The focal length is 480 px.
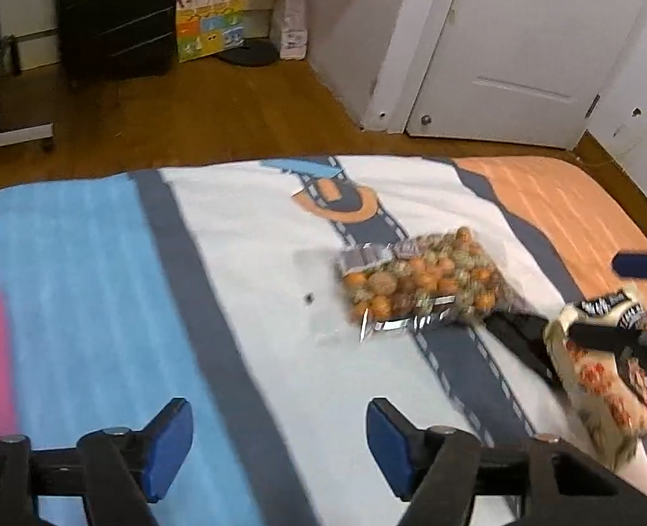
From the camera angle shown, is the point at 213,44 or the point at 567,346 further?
the point at 213,44

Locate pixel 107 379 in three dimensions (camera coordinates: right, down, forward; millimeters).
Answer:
(-140, 75, 280)

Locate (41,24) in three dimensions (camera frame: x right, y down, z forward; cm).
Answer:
(-86.8, -78.5, 118.0)

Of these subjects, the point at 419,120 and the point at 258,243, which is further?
the point at 419,120

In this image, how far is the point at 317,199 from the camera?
1.472 feet

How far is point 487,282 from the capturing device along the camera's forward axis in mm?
363

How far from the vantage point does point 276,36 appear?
1.574 m

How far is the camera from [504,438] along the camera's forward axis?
1.002 ft

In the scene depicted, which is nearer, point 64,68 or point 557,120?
point 64,68

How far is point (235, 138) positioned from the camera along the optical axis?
1211 mm

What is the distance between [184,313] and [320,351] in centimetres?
10.1

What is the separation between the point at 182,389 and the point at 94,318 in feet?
0.280

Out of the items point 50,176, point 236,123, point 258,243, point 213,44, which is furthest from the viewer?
point 213,44

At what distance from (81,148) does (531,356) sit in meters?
1.110

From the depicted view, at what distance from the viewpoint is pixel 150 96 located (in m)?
1.271

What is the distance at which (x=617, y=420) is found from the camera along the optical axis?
289mm

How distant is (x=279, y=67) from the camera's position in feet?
5.054

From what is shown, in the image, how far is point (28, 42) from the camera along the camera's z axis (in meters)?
1.203

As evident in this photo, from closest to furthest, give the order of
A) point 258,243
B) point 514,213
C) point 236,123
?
1. point 258,243
2. point 514,213
3. point 236,123

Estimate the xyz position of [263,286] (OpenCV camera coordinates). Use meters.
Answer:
(-0.046, 0.018, 0.361)

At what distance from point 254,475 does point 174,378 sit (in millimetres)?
83

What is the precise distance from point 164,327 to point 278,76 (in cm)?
135.9

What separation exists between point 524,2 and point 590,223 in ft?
3.187
